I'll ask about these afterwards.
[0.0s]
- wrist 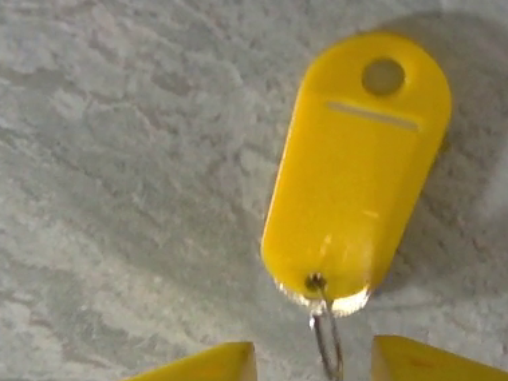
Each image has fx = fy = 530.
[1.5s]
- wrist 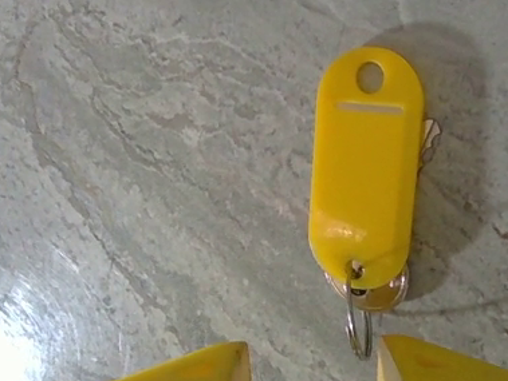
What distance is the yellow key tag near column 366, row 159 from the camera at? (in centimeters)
10.0
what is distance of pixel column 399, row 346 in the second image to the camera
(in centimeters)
8.5
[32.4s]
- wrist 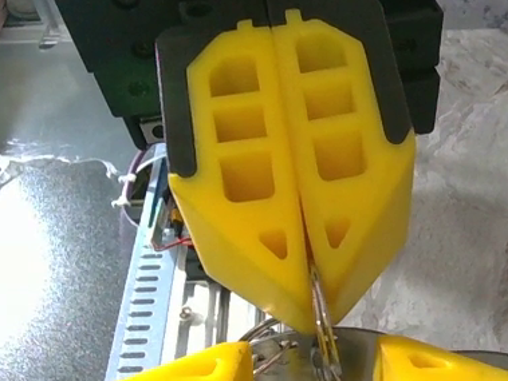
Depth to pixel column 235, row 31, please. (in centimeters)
12.2
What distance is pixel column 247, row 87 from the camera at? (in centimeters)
12.0
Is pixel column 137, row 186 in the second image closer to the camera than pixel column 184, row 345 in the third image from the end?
no
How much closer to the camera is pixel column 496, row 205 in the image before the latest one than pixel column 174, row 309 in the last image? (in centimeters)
34.0
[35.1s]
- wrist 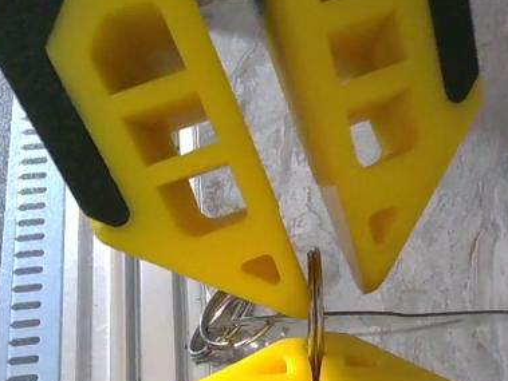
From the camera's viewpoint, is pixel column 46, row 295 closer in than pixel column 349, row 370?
no
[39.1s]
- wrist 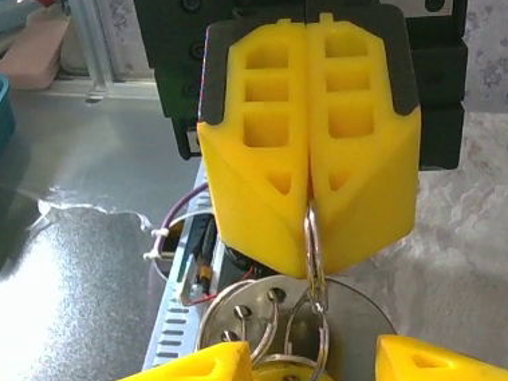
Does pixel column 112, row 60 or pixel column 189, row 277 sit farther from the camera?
pixel column 112, row 60
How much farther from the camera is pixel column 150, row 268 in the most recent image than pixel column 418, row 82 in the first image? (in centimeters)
45.0
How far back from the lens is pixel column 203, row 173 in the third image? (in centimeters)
10.6
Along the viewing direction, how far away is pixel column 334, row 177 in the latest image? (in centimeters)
10.6
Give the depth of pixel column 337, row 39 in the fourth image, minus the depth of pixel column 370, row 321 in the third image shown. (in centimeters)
-33.4
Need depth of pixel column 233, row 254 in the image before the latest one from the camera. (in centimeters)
8.3
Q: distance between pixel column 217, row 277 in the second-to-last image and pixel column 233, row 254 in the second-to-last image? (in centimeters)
0.5
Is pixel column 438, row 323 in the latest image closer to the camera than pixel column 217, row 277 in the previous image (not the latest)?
no
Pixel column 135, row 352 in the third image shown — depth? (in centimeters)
41.5
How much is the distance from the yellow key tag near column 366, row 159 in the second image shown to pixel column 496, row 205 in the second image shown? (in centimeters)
2.6
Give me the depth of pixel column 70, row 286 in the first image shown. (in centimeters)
10.4
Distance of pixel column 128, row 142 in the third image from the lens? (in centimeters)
55.8
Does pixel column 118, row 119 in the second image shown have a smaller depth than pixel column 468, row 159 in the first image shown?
no
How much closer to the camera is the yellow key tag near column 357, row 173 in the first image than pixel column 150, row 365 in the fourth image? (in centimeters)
25.5
